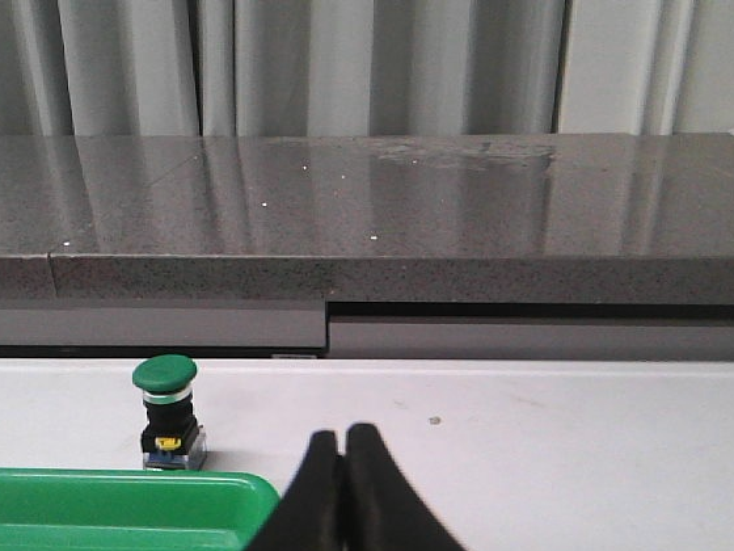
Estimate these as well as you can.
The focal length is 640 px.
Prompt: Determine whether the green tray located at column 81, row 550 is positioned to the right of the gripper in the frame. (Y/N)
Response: N

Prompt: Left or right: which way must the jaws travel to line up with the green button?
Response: left

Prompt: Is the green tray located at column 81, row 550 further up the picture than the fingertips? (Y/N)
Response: N

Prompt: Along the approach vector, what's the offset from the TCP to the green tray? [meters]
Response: about 0.190 m

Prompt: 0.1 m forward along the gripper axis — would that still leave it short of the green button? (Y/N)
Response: Y

